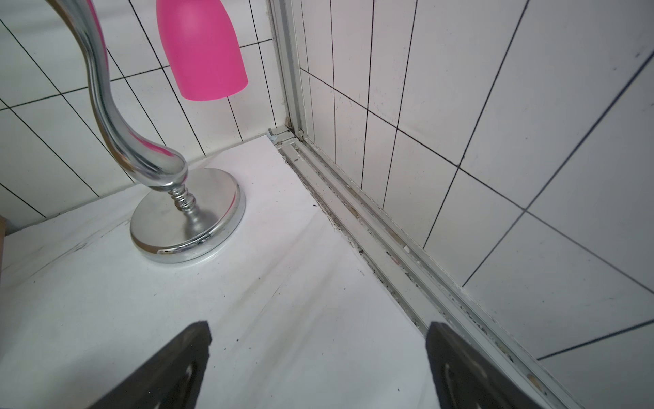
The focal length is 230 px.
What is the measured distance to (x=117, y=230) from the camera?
12.70 inches

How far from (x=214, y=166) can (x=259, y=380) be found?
32.3 cm

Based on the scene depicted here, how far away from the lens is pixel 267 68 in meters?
0.43

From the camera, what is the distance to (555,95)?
15.0 cm

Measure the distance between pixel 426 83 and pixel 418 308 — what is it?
20.9cm

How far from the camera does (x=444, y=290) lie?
0.805 feet

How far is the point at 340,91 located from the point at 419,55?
142 mm

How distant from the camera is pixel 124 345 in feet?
0.73

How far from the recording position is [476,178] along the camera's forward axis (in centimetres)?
21.8

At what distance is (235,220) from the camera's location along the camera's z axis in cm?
30.6

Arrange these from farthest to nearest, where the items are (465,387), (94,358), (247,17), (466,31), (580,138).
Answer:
(247,17), (94,358), (466,31), (580,138), (465,387)

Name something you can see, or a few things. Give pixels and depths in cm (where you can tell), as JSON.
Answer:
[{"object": "glass", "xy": [201, 53]}, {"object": "stand", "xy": [187, 216], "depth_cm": 30.0}]

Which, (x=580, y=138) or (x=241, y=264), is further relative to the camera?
(x=241, y=264)

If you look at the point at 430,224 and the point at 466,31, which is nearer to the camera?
the point at 466,31

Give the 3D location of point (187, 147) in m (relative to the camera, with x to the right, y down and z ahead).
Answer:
(-0.248, -0.099, 0.427)

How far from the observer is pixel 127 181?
40.5cm

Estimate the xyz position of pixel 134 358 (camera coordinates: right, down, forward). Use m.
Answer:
(-0.175, 0.135, 0.214)

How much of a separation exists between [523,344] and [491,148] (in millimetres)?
182
